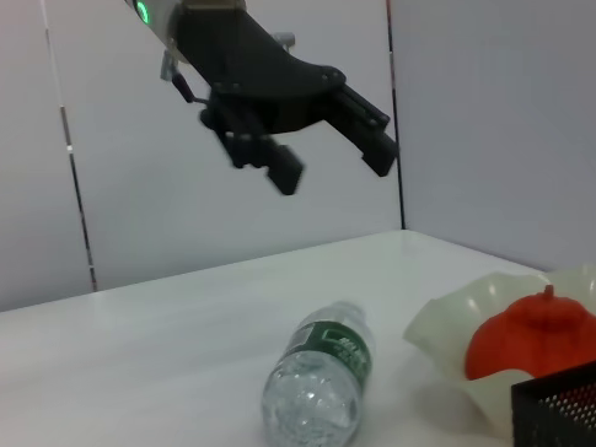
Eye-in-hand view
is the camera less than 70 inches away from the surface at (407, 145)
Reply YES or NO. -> YES
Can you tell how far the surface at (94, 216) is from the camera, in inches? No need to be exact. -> Roughly 34 inches.
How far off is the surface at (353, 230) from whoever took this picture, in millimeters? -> Close to 976 millimeters.
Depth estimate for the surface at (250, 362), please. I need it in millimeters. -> About 600 millimeters from the camera.
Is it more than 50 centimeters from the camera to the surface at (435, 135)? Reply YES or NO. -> YES
